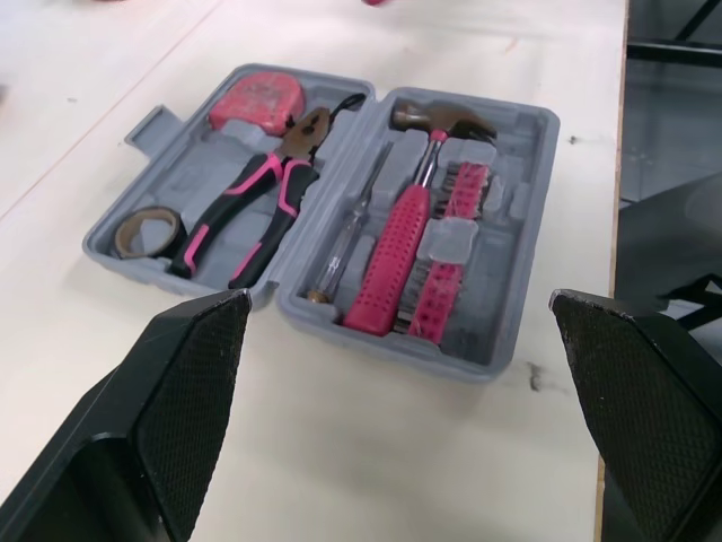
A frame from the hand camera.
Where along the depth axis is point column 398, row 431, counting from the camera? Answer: Its depth is about 0.207 metres.
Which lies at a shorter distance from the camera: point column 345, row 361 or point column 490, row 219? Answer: It's point column 345, row 361.
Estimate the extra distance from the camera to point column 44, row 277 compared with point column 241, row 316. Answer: It's 0.176 metres farther away.
